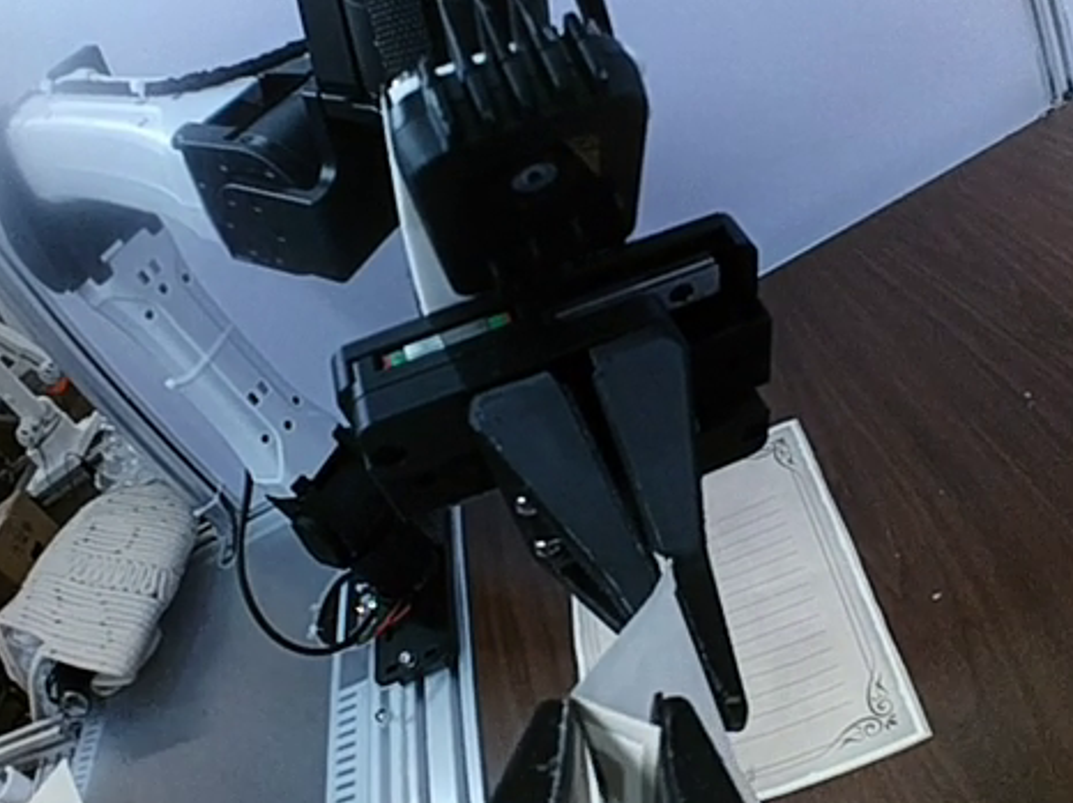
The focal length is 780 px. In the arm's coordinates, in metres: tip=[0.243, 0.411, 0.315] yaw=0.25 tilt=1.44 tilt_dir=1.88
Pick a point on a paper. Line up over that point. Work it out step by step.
Paper: pixel (648, 691)
Going straight down, the gripper lands at: (612, 735)
Error right in the picture ≈ 0.008 m
Error up in the picture ≈ 0.002 m
Picture right, in the arm's axes = (cos(yaw), sin(yaw)) = (cos(0.25), sin(0.25)) = (0.969, 0.247)
Picture up, in the arm's axes = (-sin(yaw), cos(yaw)) = (-0.247, 0.969)
Move = error right × picture right + error up × picture up = 0.008 × (0.969, 0.247) + 0.002 × (-0.247, 0.969) = (0.007, 0.004) m
New position = tip + move = (0.243, 0.411) + (0.007, 0.004) = (0.250, 0.415) m
Length of the move = √(0.007² + 0.004²) = 0.008 m
Lined up before the move (within 0.02 m)? 0.008 < 0.02, so yes
